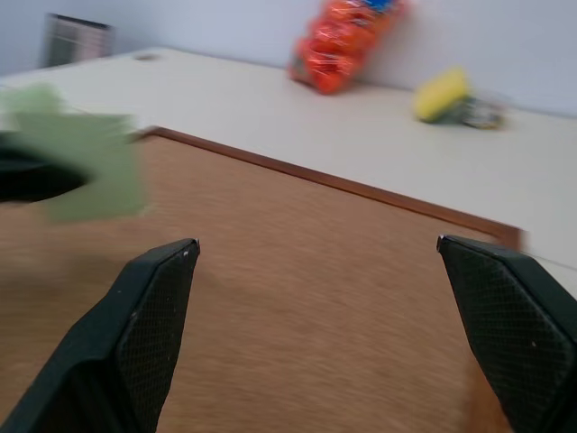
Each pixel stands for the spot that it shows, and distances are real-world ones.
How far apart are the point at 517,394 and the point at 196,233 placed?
211mm

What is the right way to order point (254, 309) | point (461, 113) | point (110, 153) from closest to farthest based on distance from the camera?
1. point (110, 153)
2. point (254, 309)
3. point (461, 113)

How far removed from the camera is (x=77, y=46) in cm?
88.7

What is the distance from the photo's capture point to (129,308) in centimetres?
6.4

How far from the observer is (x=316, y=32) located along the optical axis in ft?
1.88

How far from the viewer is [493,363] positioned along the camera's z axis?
0.08 m

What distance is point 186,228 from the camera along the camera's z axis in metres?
0.25

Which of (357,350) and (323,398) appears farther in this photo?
(357,350)

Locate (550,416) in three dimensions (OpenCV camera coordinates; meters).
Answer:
(0.046, 0.035, 0.060)

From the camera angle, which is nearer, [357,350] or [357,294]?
[357,350]

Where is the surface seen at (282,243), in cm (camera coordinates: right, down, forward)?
(0.0, 1.8, 24.3)

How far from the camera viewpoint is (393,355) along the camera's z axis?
0.17 metres

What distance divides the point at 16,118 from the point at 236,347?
0.15m

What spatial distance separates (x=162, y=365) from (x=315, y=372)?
4.30 inches

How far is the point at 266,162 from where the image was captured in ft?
1.11

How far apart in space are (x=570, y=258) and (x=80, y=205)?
31.9 cm

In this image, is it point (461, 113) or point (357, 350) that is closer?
point (357, 350)

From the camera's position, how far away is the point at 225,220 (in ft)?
0.86

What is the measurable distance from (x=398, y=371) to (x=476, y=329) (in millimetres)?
96

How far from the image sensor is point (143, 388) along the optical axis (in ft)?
0.21

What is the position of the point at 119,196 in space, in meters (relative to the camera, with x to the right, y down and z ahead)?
(-0.086, -0.010, 0.186)

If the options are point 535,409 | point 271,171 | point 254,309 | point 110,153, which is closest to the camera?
point 535,409
